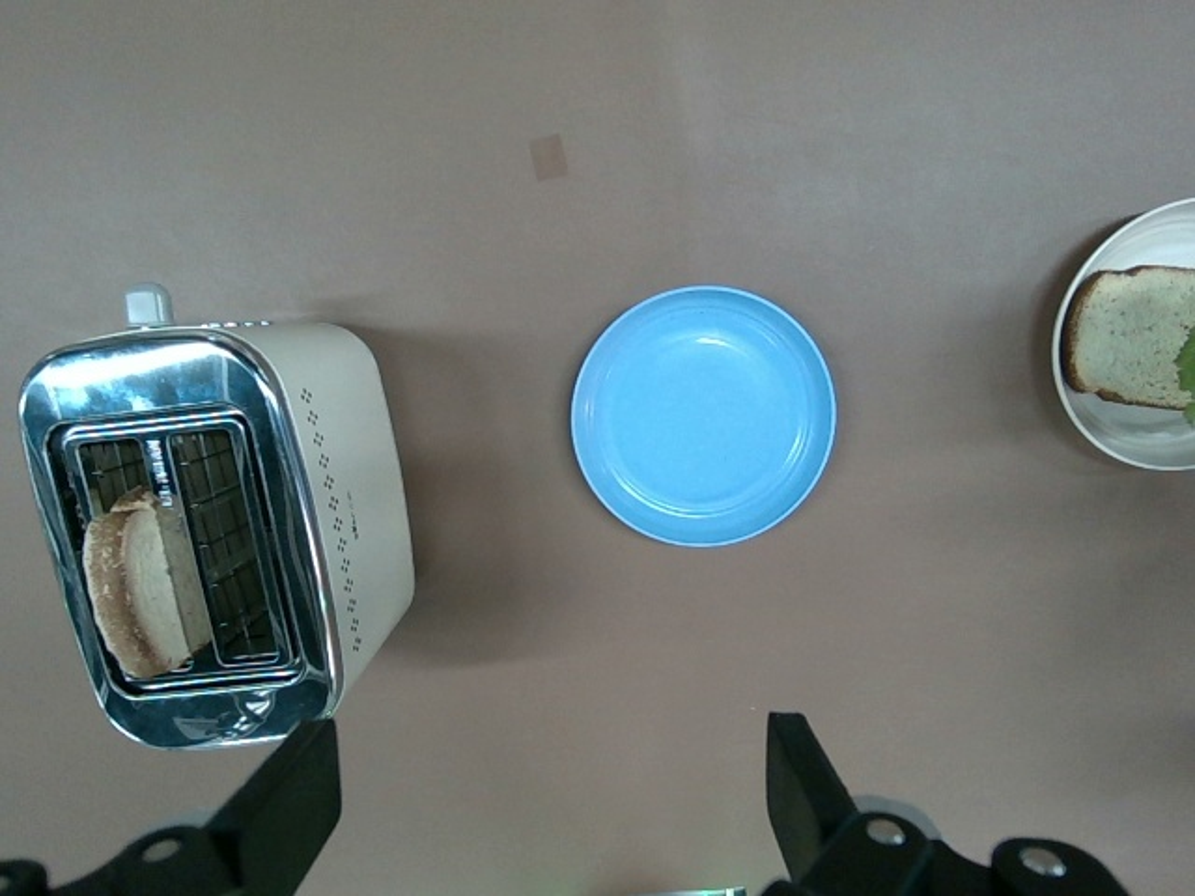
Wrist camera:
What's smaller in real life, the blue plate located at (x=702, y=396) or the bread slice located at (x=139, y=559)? the bread slice
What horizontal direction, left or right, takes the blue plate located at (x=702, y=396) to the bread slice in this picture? left
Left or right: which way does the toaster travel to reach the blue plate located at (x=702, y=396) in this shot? right
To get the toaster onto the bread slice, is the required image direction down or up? down
